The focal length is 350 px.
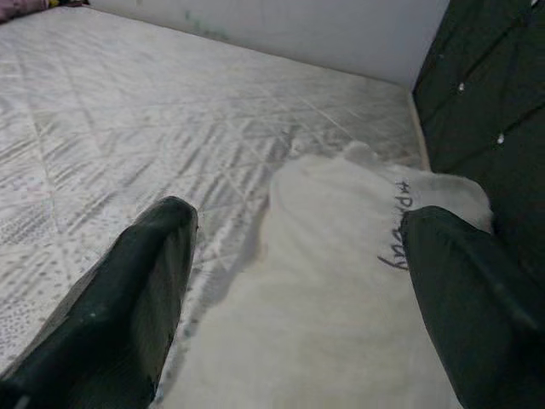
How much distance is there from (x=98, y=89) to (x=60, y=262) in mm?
553

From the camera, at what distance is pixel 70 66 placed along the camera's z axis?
3.086 ft

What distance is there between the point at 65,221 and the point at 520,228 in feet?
2.109

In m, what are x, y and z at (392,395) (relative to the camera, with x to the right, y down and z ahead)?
(0.085, 0.137, 0.245)

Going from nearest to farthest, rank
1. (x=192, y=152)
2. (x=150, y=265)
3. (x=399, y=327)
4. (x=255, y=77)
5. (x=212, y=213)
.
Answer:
(x=150, y=265) < (x=399, y=327) < (x=212, y=213) < (x=192, y=152) < (x=255, y=77)

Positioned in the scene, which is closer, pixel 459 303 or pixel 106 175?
pixel 459 303

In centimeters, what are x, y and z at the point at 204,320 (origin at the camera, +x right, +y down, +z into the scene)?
(-6.9, 11.9, 35.0)

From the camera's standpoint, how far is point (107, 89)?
0.873 m

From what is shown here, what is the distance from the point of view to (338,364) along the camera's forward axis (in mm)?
263

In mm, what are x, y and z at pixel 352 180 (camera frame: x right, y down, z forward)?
(104, -29, 456)

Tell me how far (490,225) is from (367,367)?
305 millimetres

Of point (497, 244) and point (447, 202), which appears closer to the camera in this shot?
point (497, 244)

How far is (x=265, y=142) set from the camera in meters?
0.802

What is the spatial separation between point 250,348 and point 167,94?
782mm

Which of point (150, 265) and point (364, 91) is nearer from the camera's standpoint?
point (150, 265)

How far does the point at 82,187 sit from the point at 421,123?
0.868 m

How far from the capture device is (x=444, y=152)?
0.764 metres

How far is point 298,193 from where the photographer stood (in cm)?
46.4

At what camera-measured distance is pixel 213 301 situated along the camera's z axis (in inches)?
18.68

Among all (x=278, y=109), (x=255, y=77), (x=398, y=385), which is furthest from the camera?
(x=255, y=77)

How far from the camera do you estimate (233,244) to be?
0.556 metres

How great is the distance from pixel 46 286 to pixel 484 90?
79.2 cm

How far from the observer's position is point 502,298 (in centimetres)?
6.3
